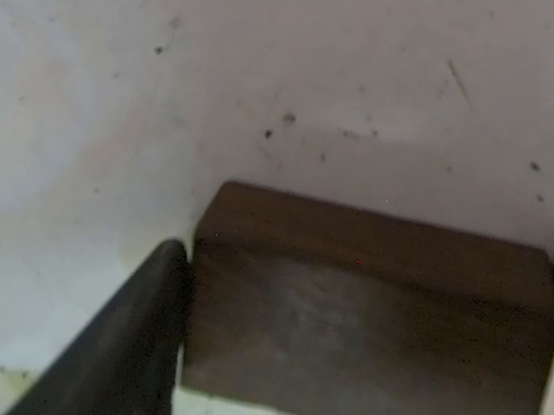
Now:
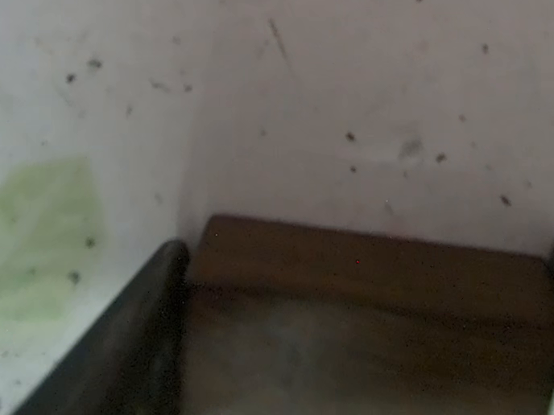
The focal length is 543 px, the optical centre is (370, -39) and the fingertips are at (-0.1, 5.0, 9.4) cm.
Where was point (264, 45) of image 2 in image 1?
[444, 85]
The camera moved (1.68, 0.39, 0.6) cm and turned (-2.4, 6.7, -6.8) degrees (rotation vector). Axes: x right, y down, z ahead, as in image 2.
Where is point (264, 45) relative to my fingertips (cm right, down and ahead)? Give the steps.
In image 1: (444, 85)
Lens distortion: small
Corrected for the turn = (444, 85) rotated by (2.4, -6.7, 6.8) degrees = (366, 64)
Disparity in x = 366 - 264 = 102 px
Pixels from centre = 366 - 370 = -4 px
Depth = (focal length · move right - pixels from centre · move ahead) / disparity = (543 · 1.68 - (-4) · 0.6) / 102 = (912.24 - (-2.4)) / 102 = 914.64 / 102 = 9.0 cm
Right of the camera = (x - centre x) · depth / focal length = (264 - 370) · 9.0 / 543 = -1.8 cm
Down from the camera = (y - centre y) · depth / focal length = (45 - (-39)) · 9.0 / 543 = 1.4 cm
Offset = (right, down, depth) - fingertips = (-1.8, 1.4, 9.0) - (-0.1, 5.0, 9.4) = (-1.7, -3.6, -0.4) cm
Between the fingers? no
